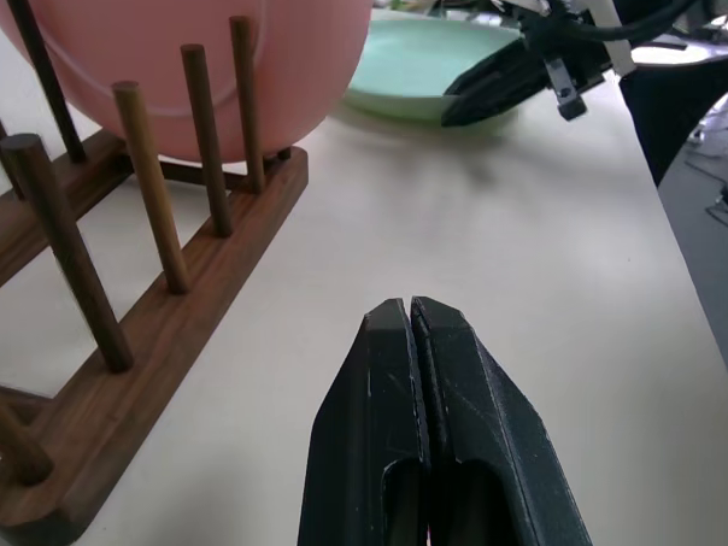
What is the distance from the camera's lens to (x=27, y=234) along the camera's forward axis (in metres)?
0.212

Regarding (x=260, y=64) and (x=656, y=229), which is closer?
(x=260, y=64)

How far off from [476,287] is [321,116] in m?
0.115

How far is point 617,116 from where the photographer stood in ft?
1.294

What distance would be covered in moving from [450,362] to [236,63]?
17.1cm

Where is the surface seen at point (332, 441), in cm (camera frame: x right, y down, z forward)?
(-0.4, 2.2, 6.3)

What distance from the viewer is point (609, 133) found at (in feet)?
1.206

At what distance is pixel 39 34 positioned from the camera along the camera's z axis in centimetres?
21.1

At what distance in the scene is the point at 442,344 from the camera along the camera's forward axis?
0.251ft

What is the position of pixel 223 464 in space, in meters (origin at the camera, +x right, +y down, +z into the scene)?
(-0.046, 0.063, 0.155)

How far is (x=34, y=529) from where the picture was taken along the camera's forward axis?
4.84 inches

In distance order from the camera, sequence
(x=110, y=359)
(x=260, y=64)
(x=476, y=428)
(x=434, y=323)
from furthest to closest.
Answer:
(x=260, y=64)
(x=110, y=359)
(x=434, y=323)
(x=476, y=428)

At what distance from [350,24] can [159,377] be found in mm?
163

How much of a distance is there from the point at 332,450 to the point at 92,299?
107 millimetres

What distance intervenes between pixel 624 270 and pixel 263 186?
190 mm

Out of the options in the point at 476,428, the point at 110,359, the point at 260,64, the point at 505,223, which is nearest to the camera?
the point at 476,428

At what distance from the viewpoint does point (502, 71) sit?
31.0 centimetres

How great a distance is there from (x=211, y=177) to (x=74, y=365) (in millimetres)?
88

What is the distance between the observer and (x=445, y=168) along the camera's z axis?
1.009 feet

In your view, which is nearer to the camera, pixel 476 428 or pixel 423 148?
pixel 476 428

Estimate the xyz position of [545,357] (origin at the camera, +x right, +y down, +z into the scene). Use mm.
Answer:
(76, 35, 198)

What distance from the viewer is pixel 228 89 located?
0.698 feet

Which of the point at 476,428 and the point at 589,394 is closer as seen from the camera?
the point at 476,428
